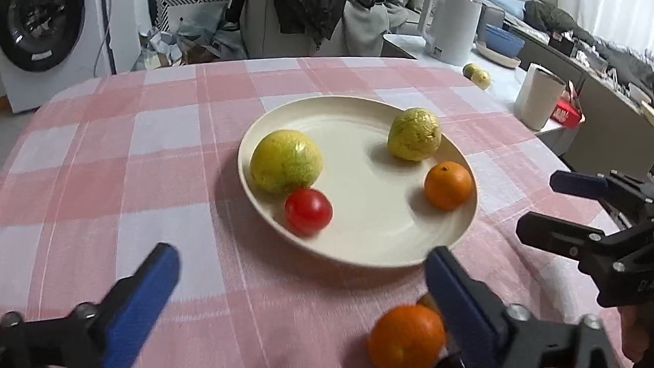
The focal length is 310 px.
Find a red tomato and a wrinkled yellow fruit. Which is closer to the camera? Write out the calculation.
Red tomato: at (308, 211), depth: about 19.1 cm
Wrinkled yellow fruit: at (413, 134), depth: about 25.2 cm
Comparison: 19.1 < 25.2
Answer: red tomato
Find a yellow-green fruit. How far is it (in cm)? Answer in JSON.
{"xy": [285, 160], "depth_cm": 20.2}
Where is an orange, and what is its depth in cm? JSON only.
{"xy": [448, 184], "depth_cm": 21.6}
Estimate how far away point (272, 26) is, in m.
1.054
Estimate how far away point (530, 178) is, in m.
0.283
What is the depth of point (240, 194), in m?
0.235
